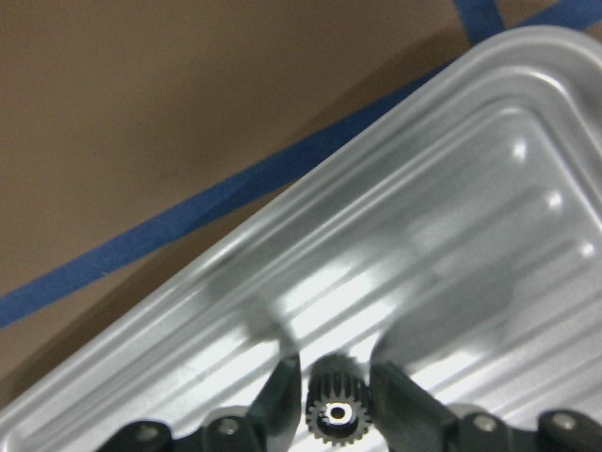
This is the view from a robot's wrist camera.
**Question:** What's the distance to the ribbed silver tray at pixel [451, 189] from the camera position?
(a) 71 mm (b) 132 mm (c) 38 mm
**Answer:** b

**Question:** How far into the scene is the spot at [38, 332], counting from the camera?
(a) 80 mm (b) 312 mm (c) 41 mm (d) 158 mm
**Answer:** d

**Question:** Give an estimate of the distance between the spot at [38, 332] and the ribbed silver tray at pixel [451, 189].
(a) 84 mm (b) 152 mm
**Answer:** b

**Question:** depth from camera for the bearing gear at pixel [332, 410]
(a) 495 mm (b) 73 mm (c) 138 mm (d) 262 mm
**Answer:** c

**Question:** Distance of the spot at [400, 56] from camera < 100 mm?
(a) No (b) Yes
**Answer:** a

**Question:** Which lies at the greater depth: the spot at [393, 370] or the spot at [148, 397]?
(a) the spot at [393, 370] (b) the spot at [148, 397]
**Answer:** b

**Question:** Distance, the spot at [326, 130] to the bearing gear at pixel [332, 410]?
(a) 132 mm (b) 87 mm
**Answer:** b

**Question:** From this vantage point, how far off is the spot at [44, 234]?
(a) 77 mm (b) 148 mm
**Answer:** b

